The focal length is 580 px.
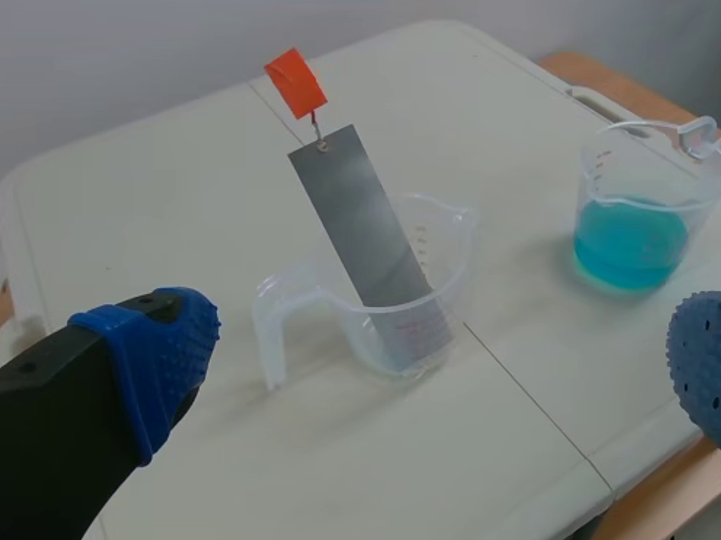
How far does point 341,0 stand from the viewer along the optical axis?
79.8 cm

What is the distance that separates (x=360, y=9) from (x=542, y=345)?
2.036ft

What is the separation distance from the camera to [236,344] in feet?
1.33

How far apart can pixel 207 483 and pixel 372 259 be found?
16.5 cm

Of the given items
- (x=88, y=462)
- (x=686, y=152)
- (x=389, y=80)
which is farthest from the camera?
(x=389, y=80)

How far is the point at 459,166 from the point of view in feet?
1.70

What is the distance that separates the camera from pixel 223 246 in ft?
1.56

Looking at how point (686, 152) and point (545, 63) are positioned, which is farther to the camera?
point (545, 63)

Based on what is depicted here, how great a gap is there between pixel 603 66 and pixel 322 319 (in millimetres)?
872

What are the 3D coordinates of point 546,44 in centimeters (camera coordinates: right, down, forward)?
(32.9, -39.8, 100.8)

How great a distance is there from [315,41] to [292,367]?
1.889ft

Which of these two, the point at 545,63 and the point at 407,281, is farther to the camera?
the point at 545,63

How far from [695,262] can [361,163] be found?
0.851 feet

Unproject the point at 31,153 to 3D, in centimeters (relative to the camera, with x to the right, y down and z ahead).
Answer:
(-40.0, -14.1, 72.0)

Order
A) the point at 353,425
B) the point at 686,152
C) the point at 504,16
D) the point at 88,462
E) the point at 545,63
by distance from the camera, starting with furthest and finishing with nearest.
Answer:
the point at 545,63
the point at 504,16
the point at 686,152
the point at 353,425
the point at 88,462

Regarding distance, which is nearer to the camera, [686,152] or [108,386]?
[108,386]

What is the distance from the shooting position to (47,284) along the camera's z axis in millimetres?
466

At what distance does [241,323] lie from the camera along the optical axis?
417 mm

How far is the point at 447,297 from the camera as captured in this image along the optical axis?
32.9cm

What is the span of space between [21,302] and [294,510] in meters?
0.29

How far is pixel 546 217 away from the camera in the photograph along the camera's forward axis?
1.508 feet

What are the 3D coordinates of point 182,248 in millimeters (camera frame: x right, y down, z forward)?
(-145, -18, 480)

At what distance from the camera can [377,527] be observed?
30.7cm
